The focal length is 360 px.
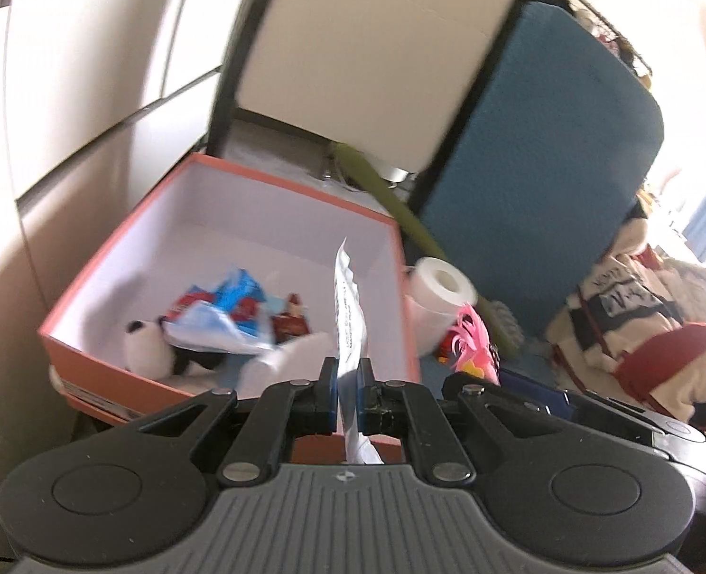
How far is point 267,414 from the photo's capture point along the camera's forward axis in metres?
0.083

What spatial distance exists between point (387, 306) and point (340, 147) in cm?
22.4

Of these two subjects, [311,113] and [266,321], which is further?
[311,113]

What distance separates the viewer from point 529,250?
54.7 centimetres

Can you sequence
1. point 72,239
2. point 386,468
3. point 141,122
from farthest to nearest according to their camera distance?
point 141,122
point 72,239
point 386,468

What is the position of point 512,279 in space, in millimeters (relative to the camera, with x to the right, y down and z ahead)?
(278, -13, 581)

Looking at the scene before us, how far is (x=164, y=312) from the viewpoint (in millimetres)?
378

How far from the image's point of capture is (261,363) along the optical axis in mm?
303

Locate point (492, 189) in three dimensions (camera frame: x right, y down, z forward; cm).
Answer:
(20.5, -14.2, 48.4)

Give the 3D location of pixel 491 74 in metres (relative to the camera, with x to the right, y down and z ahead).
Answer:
(0.188, -0.285, 0.394)

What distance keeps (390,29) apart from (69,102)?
16.07 inches

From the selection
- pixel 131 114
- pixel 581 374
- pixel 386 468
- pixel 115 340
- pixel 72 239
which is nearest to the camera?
pixel 386 468

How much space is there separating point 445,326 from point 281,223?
268 mm

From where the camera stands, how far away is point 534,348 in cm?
61.2

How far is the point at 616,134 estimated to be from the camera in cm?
41.4

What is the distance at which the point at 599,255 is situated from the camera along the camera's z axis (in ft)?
1.776

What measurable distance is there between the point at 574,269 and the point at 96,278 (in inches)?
27.68

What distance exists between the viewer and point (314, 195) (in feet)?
1.568

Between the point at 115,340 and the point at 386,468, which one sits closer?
the point at 386,468

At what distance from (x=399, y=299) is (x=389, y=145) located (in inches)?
8.81

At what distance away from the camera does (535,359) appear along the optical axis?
59.8 cm

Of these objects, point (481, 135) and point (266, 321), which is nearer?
point (266, 321)

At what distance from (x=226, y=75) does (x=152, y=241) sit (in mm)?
256
